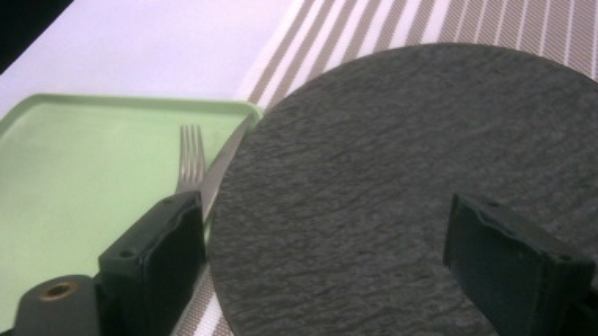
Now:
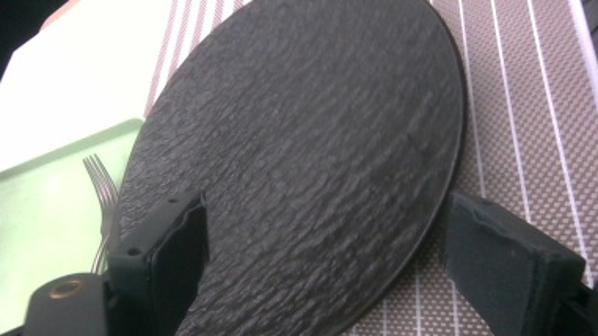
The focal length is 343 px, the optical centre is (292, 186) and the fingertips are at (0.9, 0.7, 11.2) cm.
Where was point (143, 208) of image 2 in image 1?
[244, 204]
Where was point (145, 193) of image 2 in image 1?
[248, 189]
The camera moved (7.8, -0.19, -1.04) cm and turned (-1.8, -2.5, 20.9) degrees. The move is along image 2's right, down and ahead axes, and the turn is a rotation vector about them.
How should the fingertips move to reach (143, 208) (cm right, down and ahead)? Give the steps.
Match in image 1: (244, 204)
Lens distortion: small
Without the rotation = (244, 204) rotated by (1.8, 2.5, -20.9) degrees = (266, 207)
Disparity in x = 266 − 143 = 123 px
Pixels from centre = 266 − 292 = -26 px
Depth = (focal length × move right − pixels from centre × move ahead) ÷ disparity = (343 × 7.8 − (-26) × (-1.04)) ÷ 123 = (2675.4 − 27.04) ÷ 123 = 2648.36 ÷ 123 = 21.5 cm
Right of the camera = (x − centre x) × depth ÷ focal length = (143 − 292) × 21.5 ÷ 343 = -9.3 cm
Down from the camera = (y − centre y) × depth ÷ focal length = (208 − 186) × 21.5 ÷ 343 = 1.4 cm
From the fingertips = (right, down, depth) − fingertips = (-9.3, 1.4, 21.5) − (0.9, 0.7, 11.2) = (-10.2, 0.7, 10.3) cm
Would closing now pinch that exact spot? no
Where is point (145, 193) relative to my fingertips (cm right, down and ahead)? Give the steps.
Match in image 1: (248, 189)
Lens distortion: small
Without the rotation = (248, 189) rotated by (1.8, 2.5, -20.9) degrees = (265, 191)
Disparity in x = 265 − 145 = 120 px
Pixels from centre = 265 − 292 = -27 px
Depth = (focal length × move right − pixels from centre × move ahead) ÷ disparity = (343 × 7.8 − (-27) × (-1.04)) ÷ 120 = (2675.4 − 28.08) ÷ 120 = 2647.32 ÷ 120 = 22.1 cm
Right of the camera = (x − centre x) × depth ÷ focal length = (145 − 292) × 22.1 ÷ 343 = -9.5 cm
Down from the camera = (y − centre y) × depth ÷ focal length = (193 − 186) × 22.1 ÷ 343 = 0.5 cm
From the fingertips = (right, down, depth) − fingertips = (-9.5, 0.5, 22.1) − (0.9, 0.7, 11.2) = (-10.4, -0.2, 10.9) cm
Would closing now pinch that exact spot? no
